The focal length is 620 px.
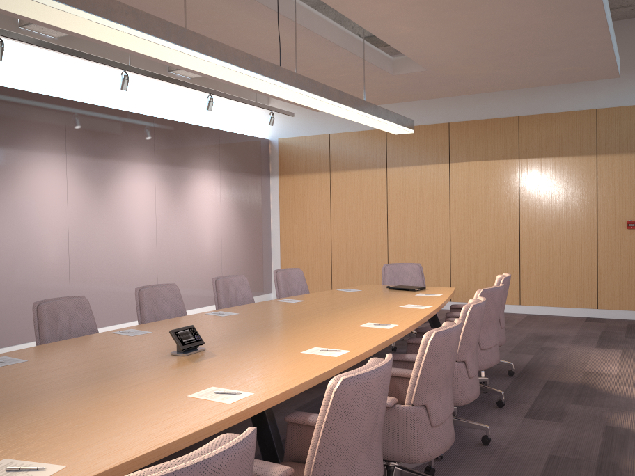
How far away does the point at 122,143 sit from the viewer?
838 cm

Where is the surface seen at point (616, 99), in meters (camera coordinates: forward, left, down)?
(8.89, -4.27, -1.98)

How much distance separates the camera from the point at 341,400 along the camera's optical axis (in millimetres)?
2086

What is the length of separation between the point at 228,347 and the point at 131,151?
5674 mm

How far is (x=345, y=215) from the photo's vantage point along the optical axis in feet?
36.0

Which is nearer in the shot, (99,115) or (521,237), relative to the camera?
(99,115)

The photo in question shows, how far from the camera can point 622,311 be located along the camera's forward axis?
8940 mm

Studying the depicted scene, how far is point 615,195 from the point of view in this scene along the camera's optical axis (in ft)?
29.3

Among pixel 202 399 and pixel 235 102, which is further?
pixel 235 102

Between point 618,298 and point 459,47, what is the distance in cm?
506

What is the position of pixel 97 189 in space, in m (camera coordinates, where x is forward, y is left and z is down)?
(8.01, 2.87, -0.63)

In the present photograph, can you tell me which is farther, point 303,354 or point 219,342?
point 219,342

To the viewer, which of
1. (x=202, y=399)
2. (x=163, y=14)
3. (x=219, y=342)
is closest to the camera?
(x=202, y=399)

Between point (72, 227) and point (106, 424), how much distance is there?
19.5 feet

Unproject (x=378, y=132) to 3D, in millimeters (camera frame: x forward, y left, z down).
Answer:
(10608, -1043, -1809)

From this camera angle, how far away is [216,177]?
10.2 m

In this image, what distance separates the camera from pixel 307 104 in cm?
486

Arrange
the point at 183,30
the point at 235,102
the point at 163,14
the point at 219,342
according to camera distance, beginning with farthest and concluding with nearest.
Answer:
1. the point at 235,102
2. the point at 163,14
3. the point at 219,342
4. the point at 183,30

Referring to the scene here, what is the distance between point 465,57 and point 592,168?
3884 millimetres

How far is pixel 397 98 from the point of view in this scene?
8.23 meters

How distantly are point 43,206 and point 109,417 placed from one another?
5653mm

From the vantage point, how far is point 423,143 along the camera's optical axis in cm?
1024

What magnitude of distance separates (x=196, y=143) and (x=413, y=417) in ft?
25.0
